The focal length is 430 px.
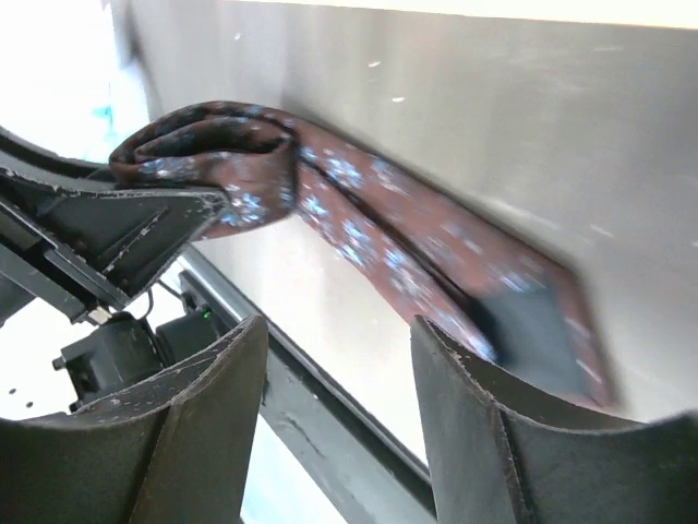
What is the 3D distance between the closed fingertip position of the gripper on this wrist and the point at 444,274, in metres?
0.07

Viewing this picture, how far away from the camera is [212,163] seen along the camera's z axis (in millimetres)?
230

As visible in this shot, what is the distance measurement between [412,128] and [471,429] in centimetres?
14.6

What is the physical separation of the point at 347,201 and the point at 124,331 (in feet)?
0.98

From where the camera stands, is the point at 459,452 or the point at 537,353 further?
the point at 537,353

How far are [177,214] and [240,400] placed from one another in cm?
15.5

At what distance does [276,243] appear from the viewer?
332 millimetres

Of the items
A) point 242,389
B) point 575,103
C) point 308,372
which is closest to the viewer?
point 242,389

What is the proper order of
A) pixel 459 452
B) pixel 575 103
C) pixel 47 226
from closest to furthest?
pixel 459 452
pixel 575 103
pixel 47 226

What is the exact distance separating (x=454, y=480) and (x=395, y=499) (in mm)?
253

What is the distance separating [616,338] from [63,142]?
2.210 feet

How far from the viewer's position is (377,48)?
0.19 metres

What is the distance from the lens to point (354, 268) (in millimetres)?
262

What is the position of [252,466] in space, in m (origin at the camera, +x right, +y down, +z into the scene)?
(-0.132, 0.275, 0.581)

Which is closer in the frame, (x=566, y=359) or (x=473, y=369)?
(x=473, y=369)

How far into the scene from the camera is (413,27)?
0.17 m

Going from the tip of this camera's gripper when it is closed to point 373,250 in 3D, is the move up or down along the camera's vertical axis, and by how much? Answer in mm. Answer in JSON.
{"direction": "up", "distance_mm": 28}

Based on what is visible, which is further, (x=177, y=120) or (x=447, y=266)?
(x=177, y=120)

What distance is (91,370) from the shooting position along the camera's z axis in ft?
1.29

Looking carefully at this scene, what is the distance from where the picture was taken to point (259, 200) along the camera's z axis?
25.4cm

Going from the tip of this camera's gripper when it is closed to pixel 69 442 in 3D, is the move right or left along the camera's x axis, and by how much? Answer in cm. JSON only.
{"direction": "left", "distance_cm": 2.5}

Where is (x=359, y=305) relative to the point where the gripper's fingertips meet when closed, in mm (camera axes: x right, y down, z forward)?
(10, 5, 123)

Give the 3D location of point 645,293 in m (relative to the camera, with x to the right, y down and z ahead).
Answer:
(0.099, 0.009, 0.141)

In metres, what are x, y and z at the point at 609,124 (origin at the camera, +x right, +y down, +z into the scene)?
(0.082, -0.044, 0.133)

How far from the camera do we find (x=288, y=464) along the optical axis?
46.4 cm

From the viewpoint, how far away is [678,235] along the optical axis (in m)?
0.13

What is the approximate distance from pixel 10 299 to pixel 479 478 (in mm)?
229
